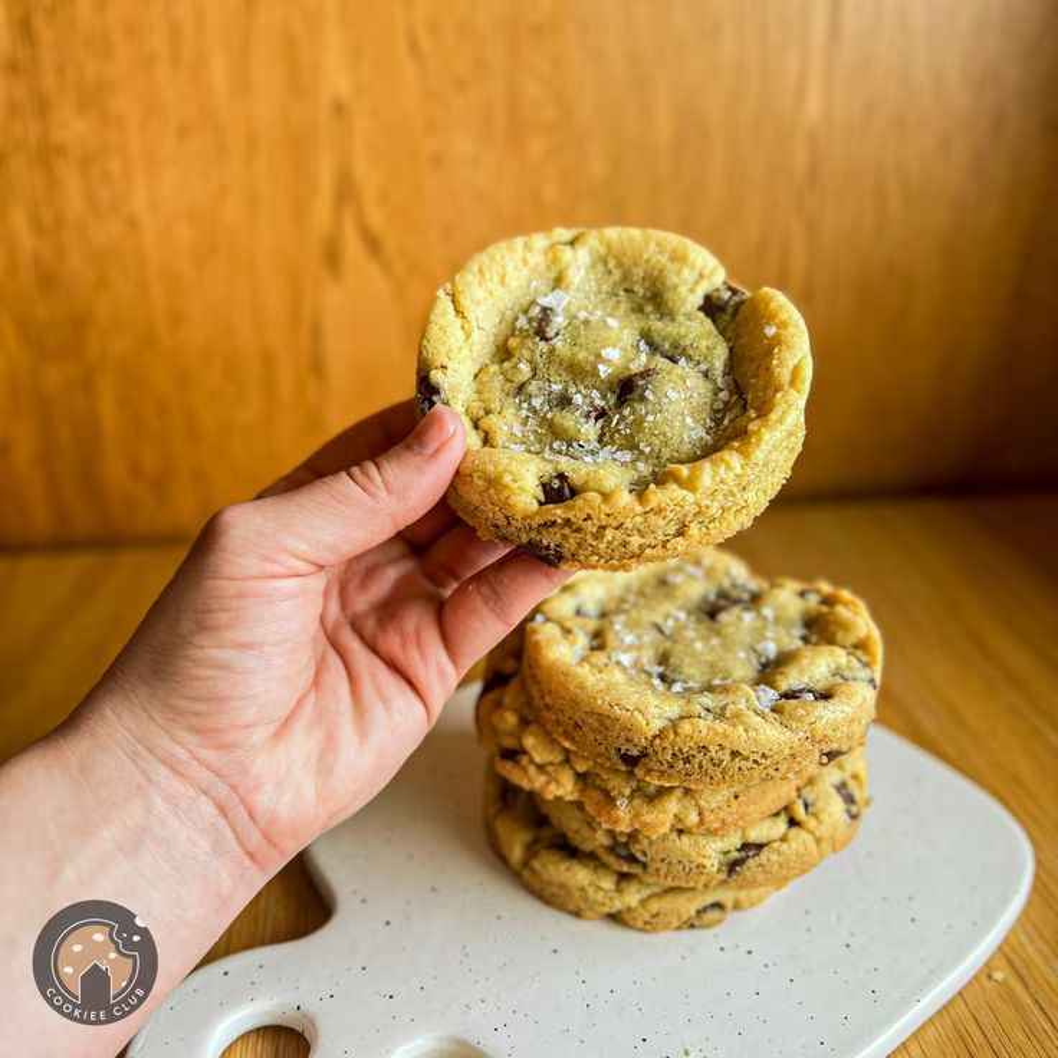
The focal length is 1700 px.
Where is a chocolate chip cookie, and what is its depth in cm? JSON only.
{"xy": [614, 394], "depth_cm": 39.9}
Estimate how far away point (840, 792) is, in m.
0.44
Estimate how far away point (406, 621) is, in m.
0.46
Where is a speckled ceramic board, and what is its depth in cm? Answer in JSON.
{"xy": [611, 978], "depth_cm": 41.7}
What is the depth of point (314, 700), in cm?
43.0
